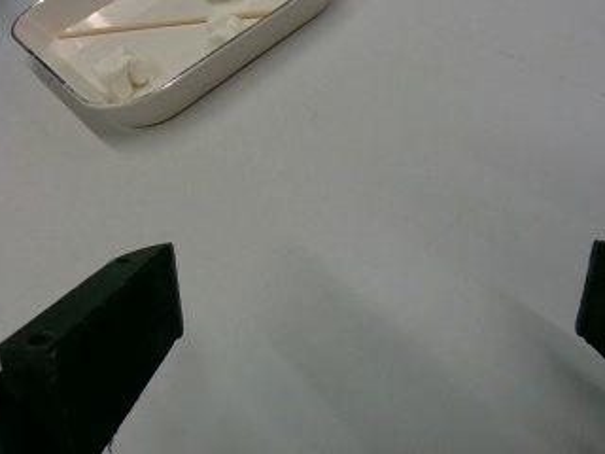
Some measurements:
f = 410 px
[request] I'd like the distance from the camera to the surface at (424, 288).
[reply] 0.120 m
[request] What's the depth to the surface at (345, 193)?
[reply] 0.148 m
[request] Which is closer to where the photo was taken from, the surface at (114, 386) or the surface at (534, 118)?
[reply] The surface at (114, 386)
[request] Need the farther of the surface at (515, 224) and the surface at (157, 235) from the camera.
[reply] The surface at (157, 235)
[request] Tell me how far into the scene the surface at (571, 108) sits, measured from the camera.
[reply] 0.145 m
